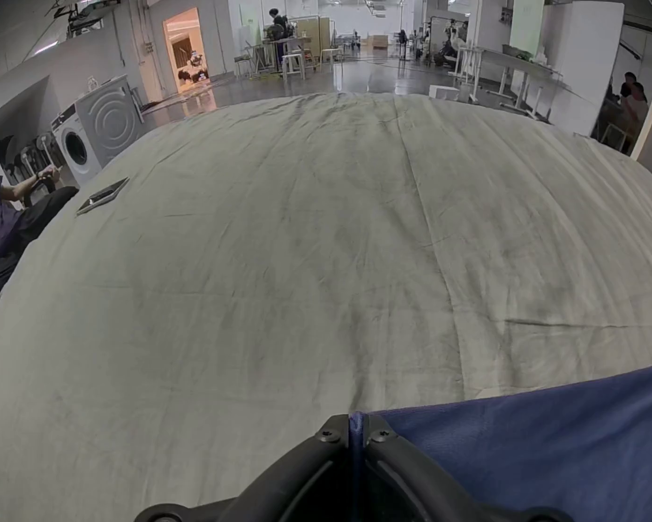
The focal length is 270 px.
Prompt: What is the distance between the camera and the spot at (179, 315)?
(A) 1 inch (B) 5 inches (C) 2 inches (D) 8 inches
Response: D

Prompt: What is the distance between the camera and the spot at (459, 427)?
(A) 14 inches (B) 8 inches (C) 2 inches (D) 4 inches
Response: D

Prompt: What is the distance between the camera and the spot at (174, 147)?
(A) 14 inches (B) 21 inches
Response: B

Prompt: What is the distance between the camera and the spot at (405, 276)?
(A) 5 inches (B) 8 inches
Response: B

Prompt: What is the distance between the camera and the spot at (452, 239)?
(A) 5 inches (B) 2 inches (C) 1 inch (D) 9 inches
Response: D

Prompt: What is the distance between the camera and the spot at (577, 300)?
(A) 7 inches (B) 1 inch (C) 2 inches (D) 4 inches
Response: A

